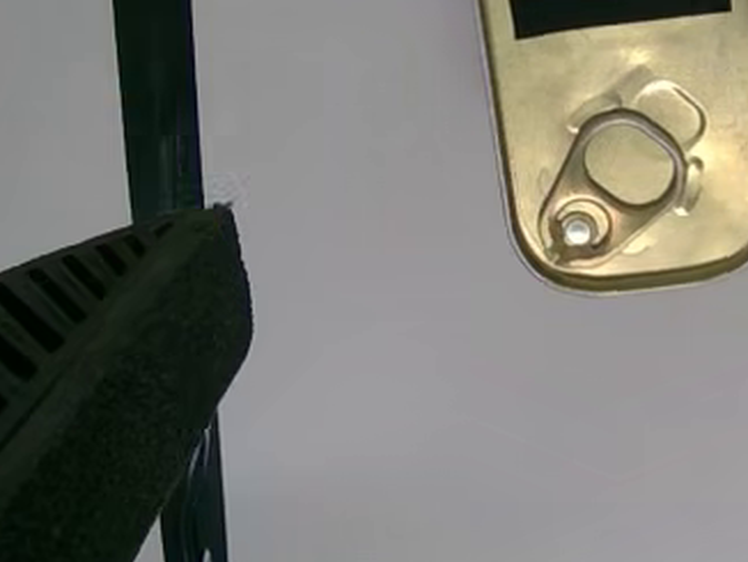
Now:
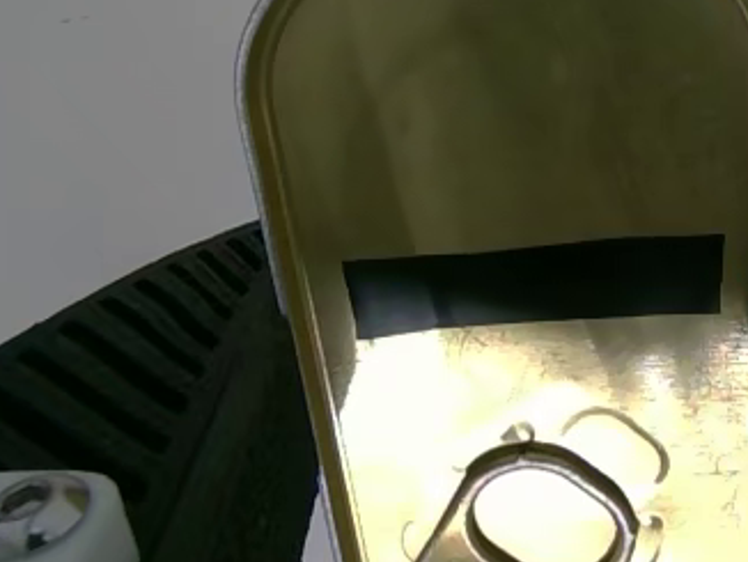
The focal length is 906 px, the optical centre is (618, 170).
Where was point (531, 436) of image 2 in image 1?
moved
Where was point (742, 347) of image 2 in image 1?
moved
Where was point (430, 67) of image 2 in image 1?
moved
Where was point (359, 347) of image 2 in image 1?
moved
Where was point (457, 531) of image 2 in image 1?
moved
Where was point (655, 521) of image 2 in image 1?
moved
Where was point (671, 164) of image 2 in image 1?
moved
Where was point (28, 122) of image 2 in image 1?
out of view
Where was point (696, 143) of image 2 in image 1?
moved
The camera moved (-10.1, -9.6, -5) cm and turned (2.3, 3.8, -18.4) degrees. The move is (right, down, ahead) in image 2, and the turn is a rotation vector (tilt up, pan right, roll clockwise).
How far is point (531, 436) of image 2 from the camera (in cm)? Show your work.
In image 1: it moved, so can't triangulate
Estimated depth ≈ 10.4 cm
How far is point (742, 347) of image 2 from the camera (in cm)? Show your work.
In image 1: it moved, so can't triangulate
Estimated depth ≈ 10.3 cm
